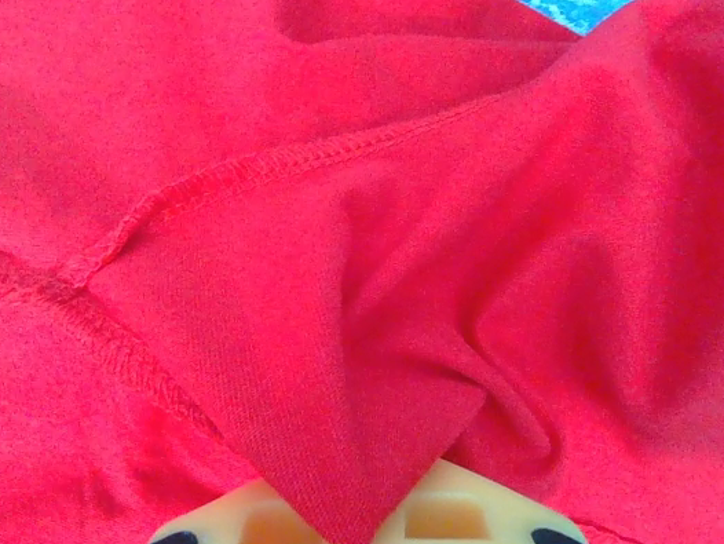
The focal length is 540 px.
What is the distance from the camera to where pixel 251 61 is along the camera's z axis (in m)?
0.148

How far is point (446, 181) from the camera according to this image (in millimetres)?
136

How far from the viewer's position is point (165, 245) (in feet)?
0.423

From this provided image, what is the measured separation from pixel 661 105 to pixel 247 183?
4.41 inches

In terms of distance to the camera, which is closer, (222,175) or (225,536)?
(225,536)

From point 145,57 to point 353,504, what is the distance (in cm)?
13.6

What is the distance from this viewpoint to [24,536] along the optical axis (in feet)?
0.460

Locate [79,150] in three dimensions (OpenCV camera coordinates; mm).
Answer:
(-77, -33, 145)

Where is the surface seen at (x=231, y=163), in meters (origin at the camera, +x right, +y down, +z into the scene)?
(-0.034, -0.028, 0.139)

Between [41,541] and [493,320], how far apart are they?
132 millimetres

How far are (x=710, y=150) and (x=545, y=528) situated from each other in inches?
4.97

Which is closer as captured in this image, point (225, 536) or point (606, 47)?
point (225, 536)

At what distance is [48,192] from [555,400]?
14.4 centimetres

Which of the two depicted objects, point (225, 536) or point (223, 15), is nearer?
point (225, 536)

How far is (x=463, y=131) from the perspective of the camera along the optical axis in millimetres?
140

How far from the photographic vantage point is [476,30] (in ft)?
0.524

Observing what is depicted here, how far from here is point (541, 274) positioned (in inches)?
5.46

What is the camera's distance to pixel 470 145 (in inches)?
5.43

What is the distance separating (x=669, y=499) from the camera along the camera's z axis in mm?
139

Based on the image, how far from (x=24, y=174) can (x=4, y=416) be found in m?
0.065

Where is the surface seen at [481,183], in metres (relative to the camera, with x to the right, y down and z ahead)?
(0.030, -0.022, 0.135)
